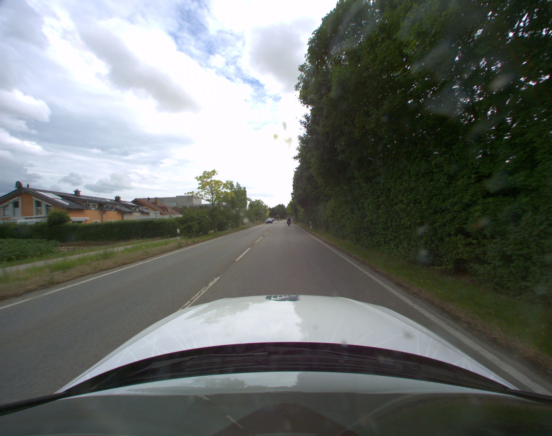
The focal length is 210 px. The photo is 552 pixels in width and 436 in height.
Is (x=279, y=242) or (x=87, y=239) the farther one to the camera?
(x=87, y=239)

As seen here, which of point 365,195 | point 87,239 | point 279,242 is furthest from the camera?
point 87,239

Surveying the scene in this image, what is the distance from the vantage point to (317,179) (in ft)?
38.8

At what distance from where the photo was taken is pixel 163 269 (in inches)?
254

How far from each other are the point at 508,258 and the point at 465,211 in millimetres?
1147

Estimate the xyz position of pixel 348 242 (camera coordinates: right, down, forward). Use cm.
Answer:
(375, 141, 1134)

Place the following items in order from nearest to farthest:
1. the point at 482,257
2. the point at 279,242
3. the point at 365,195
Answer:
the point at 482,257 < the point at 365,195 < the point at 279,242

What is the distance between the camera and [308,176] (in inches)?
814

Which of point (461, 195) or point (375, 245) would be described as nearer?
point (461, 195)

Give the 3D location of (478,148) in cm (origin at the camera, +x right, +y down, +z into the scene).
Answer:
(372, -127, 388)

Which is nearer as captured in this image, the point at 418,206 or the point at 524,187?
the point at 524,187

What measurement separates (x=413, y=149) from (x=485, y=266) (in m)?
3.04

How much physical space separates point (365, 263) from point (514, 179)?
3968 millimetres

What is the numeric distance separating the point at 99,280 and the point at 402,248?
8.70 meters

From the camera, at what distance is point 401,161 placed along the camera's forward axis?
20.6ft

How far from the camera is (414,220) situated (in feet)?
18.6

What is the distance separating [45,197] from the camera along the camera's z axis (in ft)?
83.0

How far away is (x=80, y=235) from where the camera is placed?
20.9 metres

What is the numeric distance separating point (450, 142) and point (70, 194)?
44.4m

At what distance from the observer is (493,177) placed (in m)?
3.66

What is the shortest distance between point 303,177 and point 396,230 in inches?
569

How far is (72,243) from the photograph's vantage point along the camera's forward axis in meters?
20.6

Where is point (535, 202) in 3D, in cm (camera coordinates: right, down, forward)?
(381, -21, 308)
